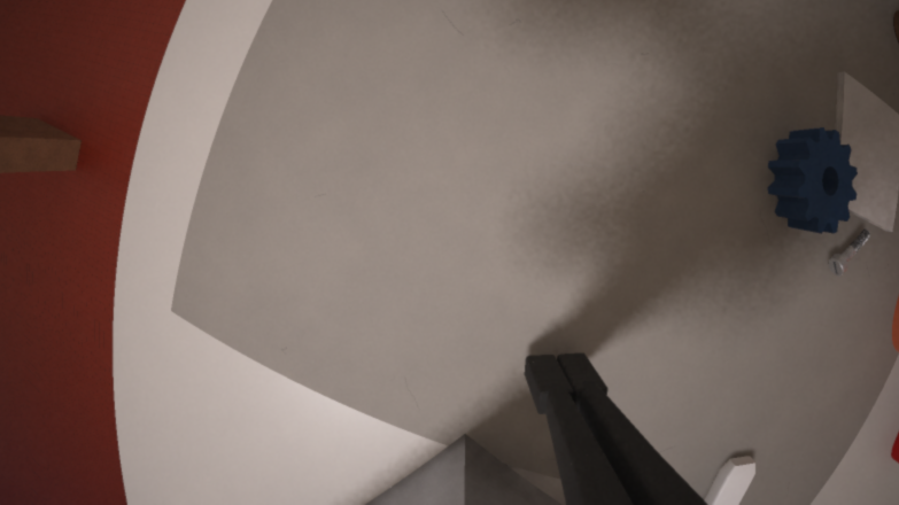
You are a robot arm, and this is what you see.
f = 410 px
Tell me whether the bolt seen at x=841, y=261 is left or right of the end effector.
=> right
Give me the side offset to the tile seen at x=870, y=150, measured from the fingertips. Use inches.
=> 6.1in right
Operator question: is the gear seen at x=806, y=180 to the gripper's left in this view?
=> nope
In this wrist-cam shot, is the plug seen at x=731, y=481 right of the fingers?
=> yep
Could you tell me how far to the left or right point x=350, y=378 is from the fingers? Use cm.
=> 7.1cm left
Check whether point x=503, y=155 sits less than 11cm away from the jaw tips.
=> yep
